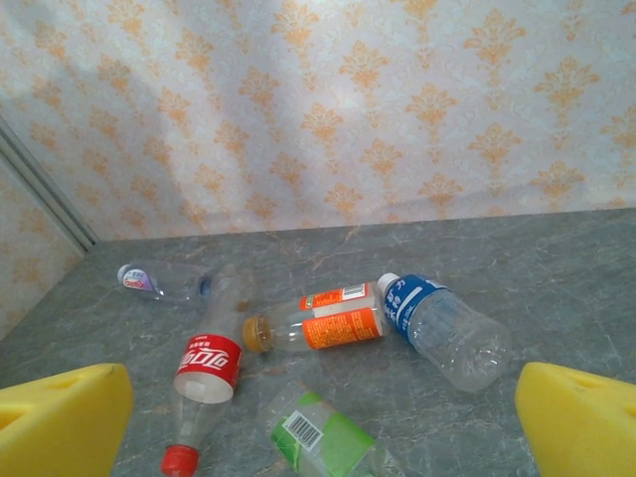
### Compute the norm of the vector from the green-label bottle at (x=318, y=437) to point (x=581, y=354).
0.25 metres

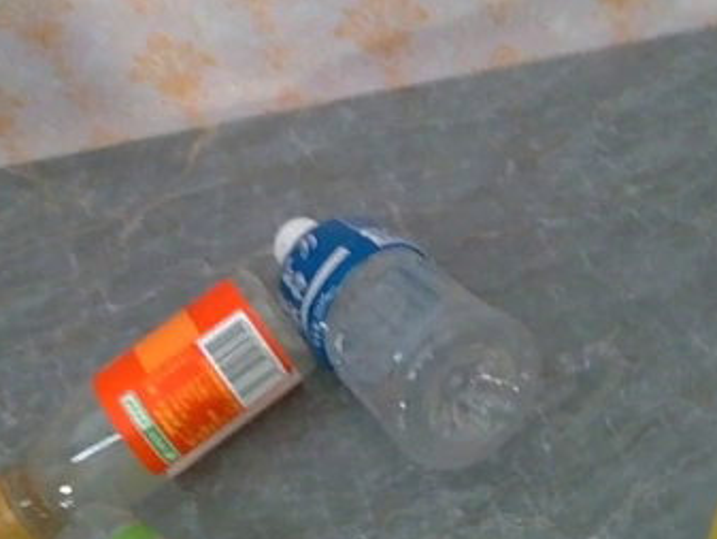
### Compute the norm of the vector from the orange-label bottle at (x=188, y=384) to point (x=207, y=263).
0.13 metres

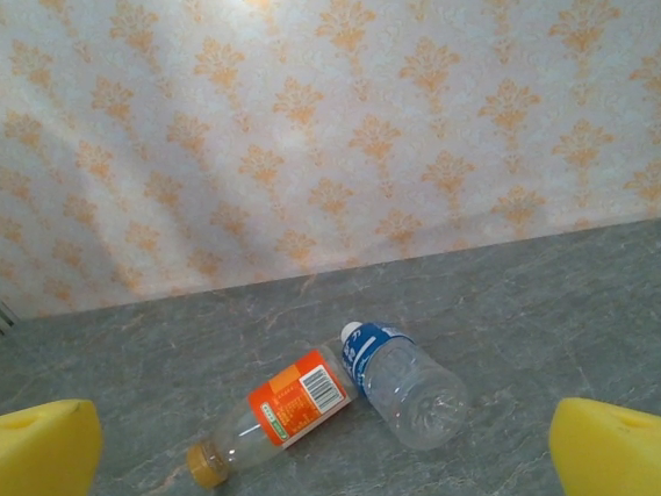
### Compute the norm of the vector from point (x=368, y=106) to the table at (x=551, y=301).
0.28 metres

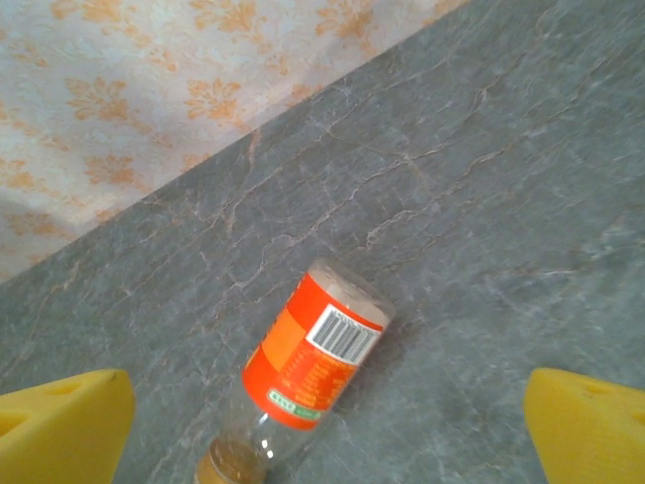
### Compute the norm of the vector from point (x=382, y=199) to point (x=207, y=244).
0.17 metres

